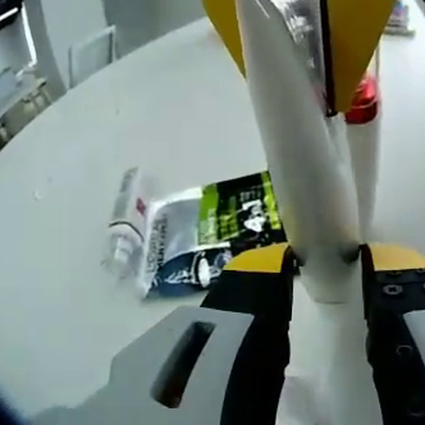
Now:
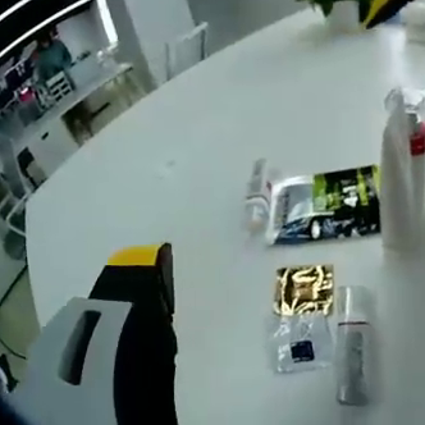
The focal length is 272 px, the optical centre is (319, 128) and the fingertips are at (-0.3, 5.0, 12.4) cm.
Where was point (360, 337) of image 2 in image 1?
out of view
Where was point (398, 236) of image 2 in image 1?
[334, 277]
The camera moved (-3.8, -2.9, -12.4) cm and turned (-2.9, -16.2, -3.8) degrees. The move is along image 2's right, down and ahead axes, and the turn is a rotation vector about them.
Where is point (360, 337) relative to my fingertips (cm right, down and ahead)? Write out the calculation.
In image 1: out of view, so can't triangulate
Estimated depth ~ 18.2 cm
Right of the camera ~ 3.5 cm
Down from the camera ~ 18.0 cm
Offset = (right, down, depth) - fingertips = (3.5, 18.0, 18.2) - (-0.3, 5.0, 12.4) = (3.8, 13.0, 5.8) cm
Would closing now pinch that exact spot? no
